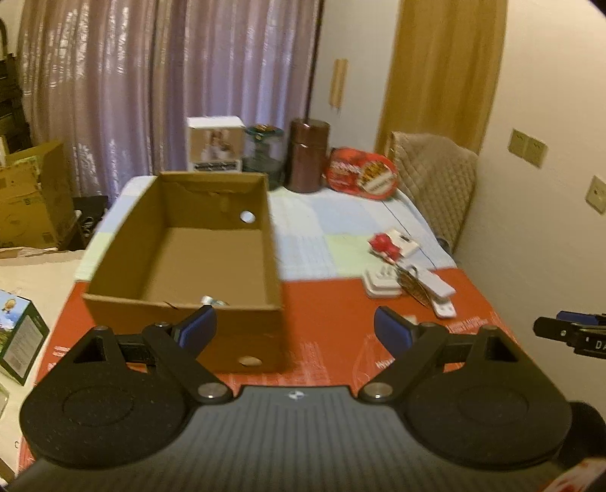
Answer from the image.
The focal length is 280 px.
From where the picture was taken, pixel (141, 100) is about 126.3 cm away.
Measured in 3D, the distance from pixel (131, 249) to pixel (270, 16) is 143.2 cm.
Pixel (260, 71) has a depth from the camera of 131.6 cm.
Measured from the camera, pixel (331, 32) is 109.1 cm away.
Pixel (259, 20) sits 115.6 cm from the camera.
